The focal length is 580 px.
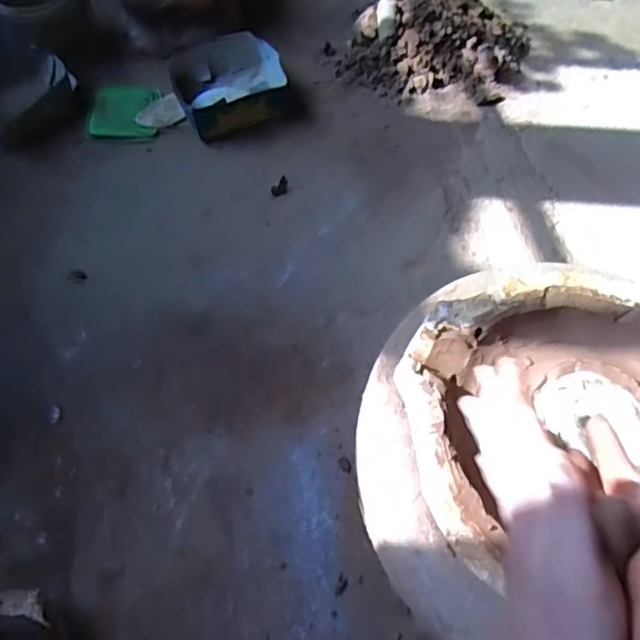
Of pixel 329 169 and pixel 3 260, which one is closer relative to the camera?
pixel 3 260

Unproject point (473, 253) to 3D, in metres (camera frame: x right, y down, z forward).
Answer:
(0.258, -0.112, 0.979)

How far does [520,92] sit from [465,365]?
2.794 ft

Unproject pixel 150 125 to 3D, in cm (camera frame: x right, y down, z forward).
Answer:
(-31.9, -36.5, 109.1)

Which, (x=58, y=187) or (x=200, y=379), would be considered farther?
(x=58, y=187)

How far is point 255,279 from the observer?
37.78 inches

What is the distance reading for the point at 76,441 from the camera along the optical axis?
0.81m

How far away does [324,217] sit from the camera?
1.01 meters

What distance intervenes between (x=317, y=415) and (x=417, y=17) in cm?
81.7

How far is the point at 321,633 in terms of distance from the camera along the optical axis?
2.307 ft

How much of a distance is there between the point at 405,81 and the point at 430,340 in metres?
0.81

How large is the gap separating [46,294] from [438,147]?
72.1 cm

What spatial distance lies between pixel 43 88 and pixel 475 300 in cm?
95.3

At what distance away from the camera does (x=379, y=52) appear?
45.36 inches

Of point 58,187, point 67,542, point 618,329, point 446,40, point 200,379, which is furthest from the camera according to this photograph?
point 446,40

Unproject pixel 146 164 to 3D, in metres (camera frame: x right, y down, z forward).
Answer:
(-0.309, -0.276, 1.036)

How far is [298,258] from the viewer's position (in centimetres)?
98.0

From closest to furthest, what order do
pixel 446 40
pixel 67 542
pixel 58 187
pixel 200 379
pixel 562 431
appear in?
pixel 562 431, pixel 67 542, pixel 200 379, pixel 58 187, pixel 446 40

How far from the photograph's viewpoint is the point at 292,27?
1.22m

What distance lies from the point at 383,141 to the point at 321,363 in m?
0.45

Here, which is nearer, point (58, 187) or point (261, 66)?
point (58, 187)

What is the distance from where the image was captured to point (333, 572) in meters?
0.74

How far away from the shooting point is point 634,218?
1.01 metres
